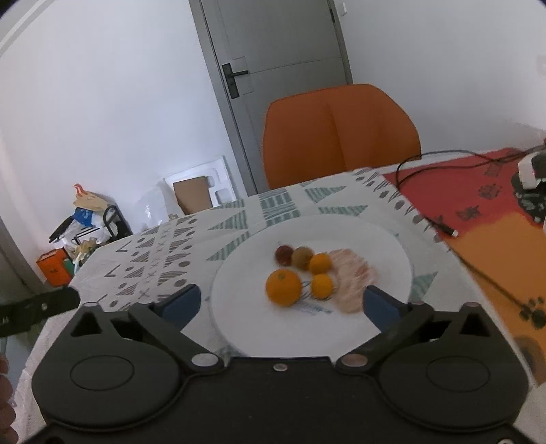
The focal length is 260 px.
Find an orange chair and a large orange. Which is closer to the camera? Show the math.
Orange chair: pixel (341, 133), depth ≈ 72.8 cm
Large orange: pixel (284, 287), depth ≈ 25.5 cm
Comparison: 25.5 < 72.8
Answer: large orange
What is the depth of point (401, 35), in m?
0.78
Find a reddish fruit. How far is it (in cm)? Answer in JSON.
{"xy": [283, 254], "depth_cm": 31.1}
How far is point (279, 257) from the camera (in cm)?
31.2
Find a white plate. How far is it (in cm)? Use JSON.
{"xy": [386, 239], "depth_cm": 26.5}
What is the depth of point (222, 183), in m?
1.71
